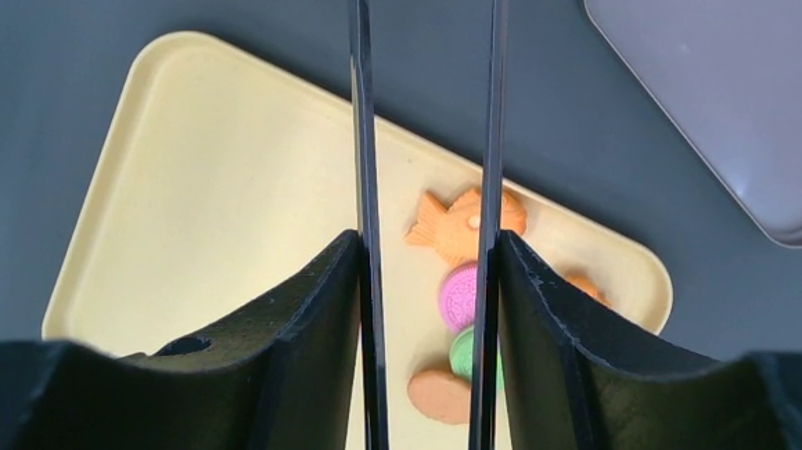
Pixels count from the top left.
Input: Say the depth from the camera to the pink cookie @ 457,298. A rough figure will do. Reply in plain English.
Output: Its depth is about 296 mm.
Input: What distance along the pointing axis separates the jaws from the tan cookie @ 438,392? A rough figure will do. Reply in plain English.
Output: I'd say 17 mm.
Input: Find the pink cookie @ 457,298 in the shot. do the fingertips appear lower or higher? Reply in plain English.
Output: In the shot, the fingertips appear higher than the pink cookie @ 457,298.
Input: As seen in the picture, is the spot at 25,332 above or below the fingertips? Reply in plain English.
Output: The spot at 25,332 appears below the fingertips in the picture.
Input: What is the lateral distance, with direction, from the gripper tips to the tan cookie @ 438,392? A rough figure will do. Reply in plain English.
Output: 1 mm to the right, approximately.
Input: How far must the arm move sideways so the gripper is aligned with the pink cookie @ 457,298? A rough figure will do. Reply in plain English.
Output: For the pink cookie @ 457,298: 12 mm to the right.
